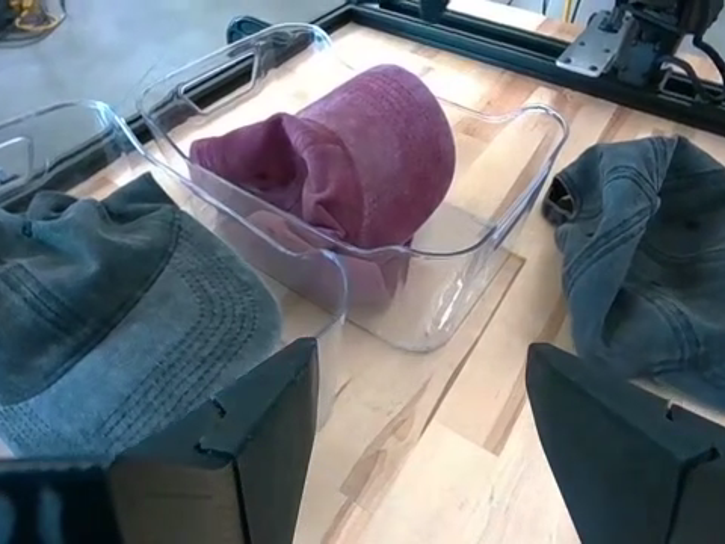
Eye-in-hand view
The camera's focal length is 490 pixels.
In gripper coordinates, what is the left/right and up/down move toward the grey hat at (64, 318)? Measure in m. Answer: left by 0.161 m, down by 0.041 m
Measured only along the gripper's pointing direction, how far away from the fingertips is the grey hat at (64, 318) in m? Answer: 0.110 m
